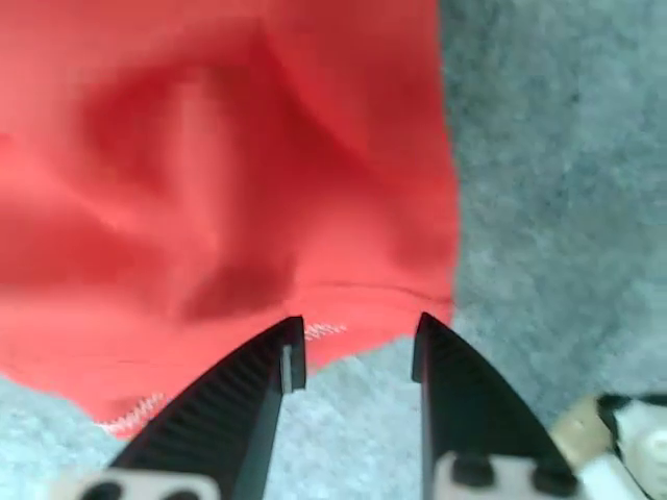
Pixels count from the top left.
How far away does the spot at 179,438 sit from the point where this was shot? about 8.7cm
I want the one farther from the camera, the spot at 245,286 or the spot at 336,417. the spot at 336,417
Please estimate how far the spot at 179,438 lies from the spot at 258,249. about 6.8cm
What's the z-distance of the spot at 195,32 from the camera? about 12.5cm
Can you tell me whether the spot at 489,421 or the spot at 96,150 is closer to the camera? the spot at 489,421
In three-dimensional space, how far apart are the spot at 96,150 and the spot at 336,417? about 12.4cm
